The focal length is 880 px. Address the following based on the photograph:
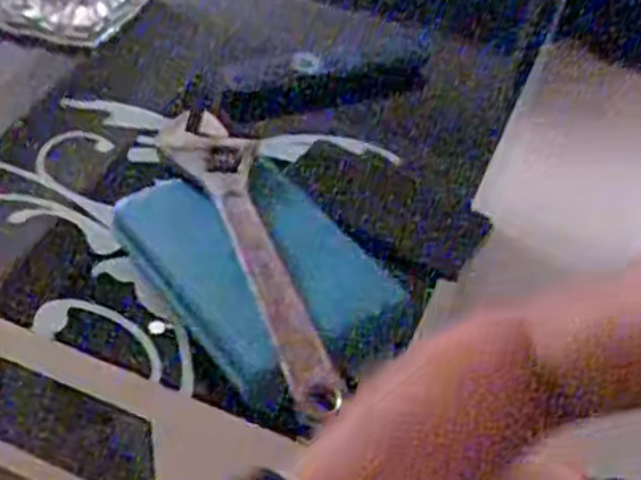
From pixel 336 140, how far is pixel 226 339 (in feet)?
0.786

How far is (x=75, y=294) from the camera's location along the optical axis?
61.5 centimetres

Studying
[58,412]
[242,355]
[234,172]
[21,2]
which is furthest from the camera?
[21,2]

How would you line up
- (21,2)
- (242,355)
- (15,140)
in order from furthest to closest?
(15,140) > (21,2) > (242,355)

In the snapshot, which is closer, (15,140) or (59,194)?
(59,194)

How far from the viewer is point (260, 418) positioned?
1.817 feet

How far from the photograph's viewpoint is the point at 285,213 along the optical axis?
2.082ft

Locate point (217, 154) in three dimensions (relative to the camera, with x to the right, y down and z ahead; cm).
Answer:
(-7.5, -6.1, 63.8)

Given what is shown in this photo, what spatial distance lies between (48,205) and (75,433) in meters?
0.188

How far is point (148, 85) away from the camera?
897 millimetres

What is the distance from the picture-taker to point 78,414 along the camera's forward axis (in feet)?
2.302

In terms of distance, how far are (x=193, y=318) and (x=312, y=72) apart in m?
0.351

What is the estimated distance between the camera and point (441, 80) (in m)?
0.742

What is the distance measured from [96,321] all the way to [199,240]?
0.089 meters

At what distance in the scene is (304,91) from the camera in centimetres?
87.5

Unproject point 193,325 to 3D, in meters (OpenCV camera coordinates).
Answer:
(-0.081, 0.054, 0.565)

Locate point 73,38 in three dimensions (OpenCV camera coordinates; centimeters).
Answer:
(-22.3, -18.2, 79.9)

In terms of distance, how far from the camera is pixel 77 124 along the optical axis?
73.4 cm

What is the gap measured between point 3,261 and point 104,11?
29.7cm

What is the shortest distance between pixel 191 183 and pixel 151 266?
0.065 metres

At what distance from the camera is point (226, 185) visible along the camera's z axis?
0.629 meters

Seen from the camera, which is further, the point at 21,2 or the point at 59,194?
the point at 21,2

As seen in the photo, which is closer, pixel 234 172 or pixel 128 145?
pixel 234 172
